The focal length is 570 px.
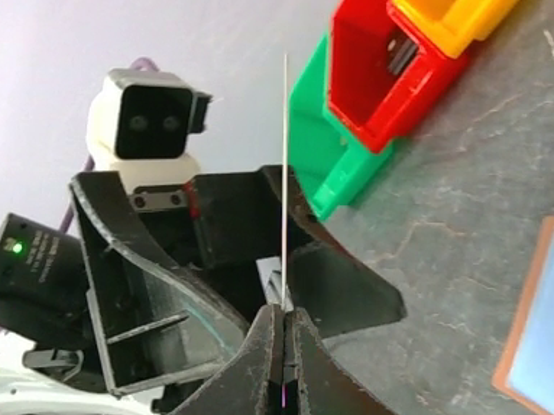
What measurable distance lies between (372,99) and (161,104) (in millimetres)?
312

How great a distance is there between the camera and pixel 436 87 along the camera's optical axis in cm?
48.1

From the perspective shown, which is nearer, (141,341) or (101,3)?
(141,341)

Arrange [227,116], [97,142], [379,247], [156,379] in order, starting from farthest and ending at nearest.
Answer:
[227,116]
[379,247]
[97,142]
[156,379]

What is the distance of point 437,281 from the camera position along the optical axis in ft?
1.384

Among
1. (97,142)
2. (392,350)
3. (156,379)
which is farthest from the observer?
(392,350)

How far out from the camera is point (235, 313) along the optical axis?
20.1 cm

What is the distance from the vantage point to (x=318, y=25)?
30.24 inches

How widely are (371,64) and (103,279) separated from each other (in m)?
0.430

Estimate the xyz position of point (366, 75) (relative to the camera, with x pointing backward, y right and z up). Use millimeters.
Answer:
(-585, 91, 133)

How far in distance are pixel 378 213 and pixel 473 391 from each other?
0.798ft

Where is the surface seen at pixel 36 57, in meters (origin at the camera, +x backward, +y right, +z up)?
(-0.717, -0.295, 0.184)

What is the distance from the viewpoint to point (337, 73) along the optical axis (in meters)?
0.570

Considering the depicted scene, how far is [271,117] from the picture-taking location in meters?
0.787

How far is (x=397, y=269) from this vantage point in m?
0.486

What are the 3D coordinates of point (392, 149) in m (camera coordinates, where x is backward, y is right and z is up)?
(-0.565, 0.115, 0.057)

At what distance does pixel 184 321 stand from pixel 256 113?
589mm

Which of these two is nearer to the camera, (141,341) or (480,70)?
(141,341)

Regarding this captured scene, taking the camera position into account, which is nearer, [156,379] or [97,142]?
[156,379]

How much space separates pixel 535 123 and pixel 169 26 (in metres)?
0.507

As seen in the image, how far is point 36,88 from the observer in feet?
2.381

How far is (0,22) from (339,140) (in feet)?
1.408

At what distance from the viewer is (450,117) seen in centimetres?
47.9
